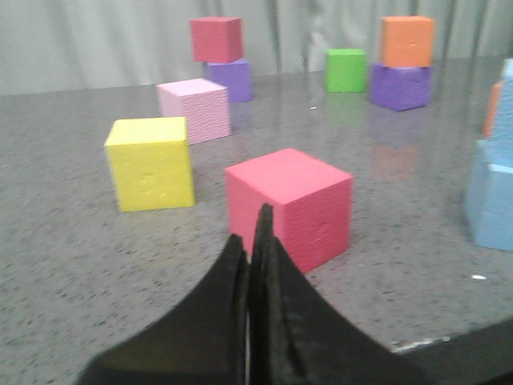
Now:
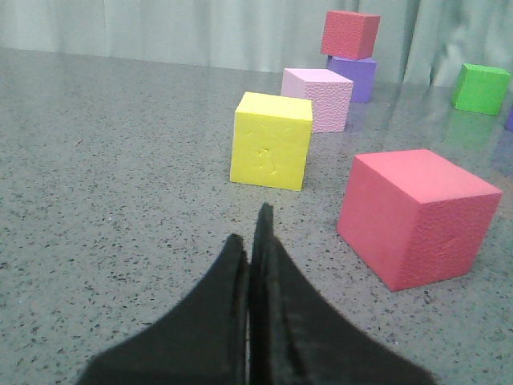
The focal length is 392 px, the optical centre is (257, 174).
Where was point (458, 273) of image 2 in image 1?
[334, 250]
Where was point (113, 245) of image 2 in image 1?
[3, 309]
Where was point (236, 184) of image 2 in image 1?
[127, 213]
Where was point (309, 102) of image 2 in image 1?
[182, 119]
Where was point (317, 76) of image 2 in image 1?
[191, 88]
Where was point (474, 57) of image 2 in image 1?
[336, 40]
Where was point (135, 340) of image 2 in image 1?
on the gripper
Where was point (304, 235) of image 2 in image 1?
[200, 250]
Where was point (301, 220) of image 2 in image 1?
[197, 236]
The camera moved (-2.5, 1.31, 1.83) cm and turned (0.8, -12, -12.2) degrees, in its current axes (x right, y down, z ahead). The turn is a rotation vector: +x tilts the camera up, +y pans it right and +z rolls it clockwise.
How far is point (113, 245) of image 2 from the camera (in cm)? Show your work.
In image 1: (3, 309)
Lens distortion: small
Corrected for the turn = (3, 309) rotated by (-0.8, 12, 12.2) degrees = (86, 257)
Shift in x = 86 - 113 = -27 px
Pixels from centre = 86 - 257 = -171 px
Depth = (focal length × move right - pixels from centre × move ahead) / shift = (392 × (-2.5) - (-171) × 1.83) / (-27) = (-980 - (-312.93)) / (-27) = -667.07 / (-27) = 24.7 cm
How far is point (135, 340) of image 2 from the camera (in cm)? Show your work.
In image 1: it moves with the camera, so can't triangulate
Estimated depth ≈ 6.4 cm
